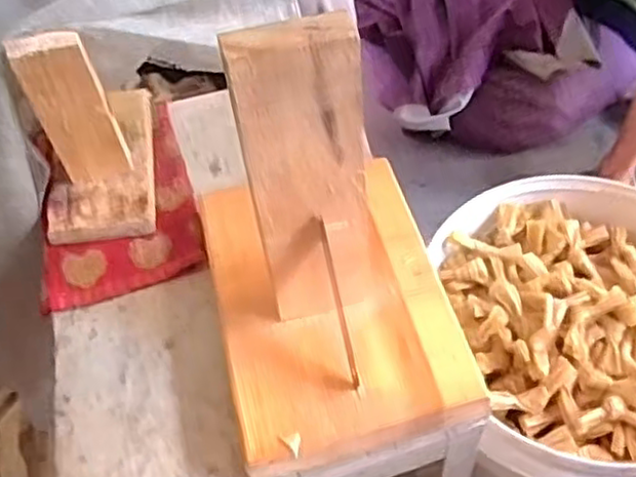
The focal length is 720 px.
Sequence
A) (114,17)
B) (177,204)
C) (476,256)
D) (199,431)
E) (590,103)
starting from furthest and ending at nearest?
(590,103) > (476,256) > (177,204) > (114,17) > (199,431)

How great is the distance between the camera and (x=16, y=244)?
1.735 feet

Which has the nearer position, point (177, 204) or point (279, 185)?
point (279, 185)

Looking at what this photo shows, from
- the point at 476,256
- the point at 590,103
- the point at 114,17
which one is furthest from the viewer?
the point at 590,103

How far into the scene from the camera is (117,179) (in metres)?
0.544

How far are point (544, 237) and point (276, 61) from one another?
1.383 feet

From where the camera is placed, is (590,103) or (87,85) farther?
(590,103)

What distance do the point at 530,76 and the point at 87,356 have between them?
810 millimetres

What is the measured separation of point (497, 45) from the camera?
3.426 feet

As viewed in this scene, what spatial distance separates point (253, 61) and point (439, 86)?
814mm

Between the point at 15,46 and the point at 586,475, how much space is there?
1.586ft

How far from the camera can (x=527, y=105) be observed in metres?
1.090

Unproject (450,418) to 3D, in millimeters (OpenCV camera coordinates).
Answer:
(76, 103, 404)

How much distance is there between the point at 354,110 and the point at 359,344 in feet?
0.505

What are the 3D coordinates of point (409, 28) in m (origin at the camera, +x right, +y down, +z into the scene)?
(0.141, -0.322, 1.095)

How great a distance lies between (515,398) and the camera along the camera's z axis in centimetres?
54.3

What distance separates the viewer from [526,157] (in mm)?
1186

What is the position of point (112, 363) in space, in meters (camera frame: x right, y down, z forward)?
(-0.129, 0.079, 0.463)

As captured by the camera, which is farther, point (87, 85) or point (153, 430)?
point (87, 85)

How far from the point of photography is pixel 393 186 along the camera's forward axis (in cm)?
50.8

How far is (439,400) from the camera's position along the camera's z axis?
1.298ft

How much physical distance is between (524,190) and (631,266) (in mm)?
124

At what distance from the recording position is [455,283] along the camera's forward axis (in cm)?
64.7
